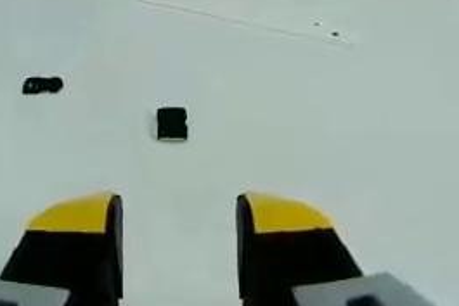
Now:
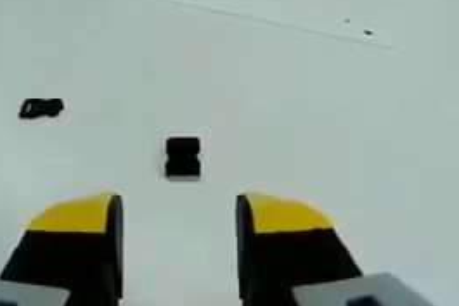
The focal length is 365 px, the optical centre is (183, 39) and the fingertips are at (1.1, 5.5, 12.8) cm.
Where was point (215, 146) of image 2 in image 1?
[199, 117]
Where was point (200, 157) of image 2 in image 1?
[187, 123]
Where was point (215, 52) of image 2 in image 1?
[197, 46]
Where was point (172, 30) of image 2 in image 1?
[156, 27]
